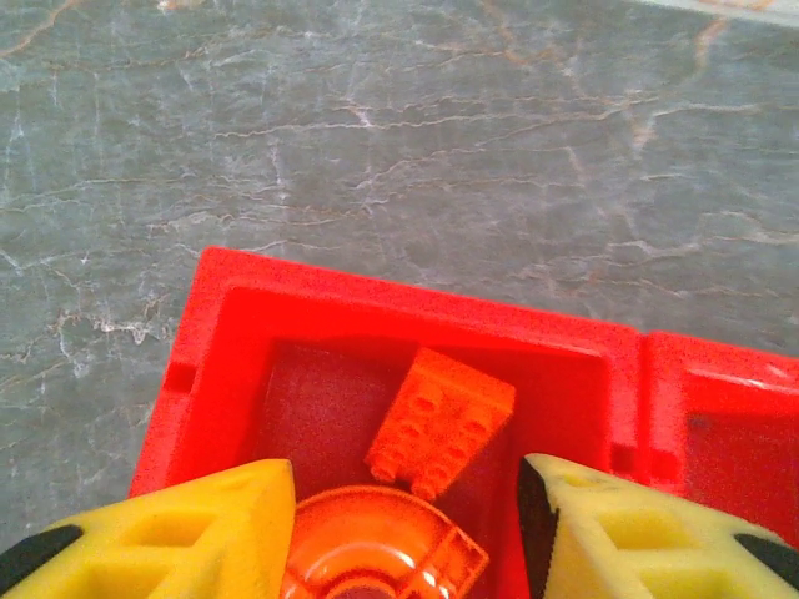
Follow the gripper's pointing line: does it get within 3 cm of the end container at pixel (x=375, y=295)? (yes/no)
Yes.

How far ahead, along the approach direction, is the end container at pixel (x=375, y=295) from the gripper fingers?
Roughly 4.7 cm.

